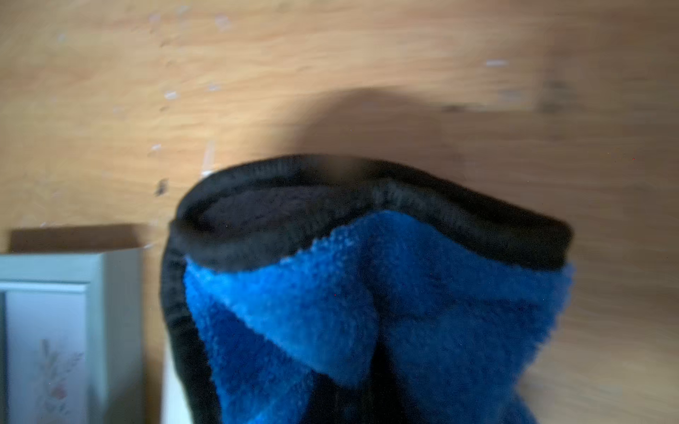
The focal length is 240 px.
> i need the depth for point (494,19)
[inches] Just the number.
3.8
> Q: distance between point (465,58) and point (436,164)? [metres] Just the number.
0.043
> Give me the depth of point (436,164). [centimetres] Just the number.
10.2
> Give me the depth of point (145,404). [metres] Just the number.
0.142
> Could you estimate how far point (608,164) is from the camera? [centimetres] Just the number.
8.7
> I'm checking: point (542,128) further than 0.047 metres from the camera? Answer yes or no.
yes
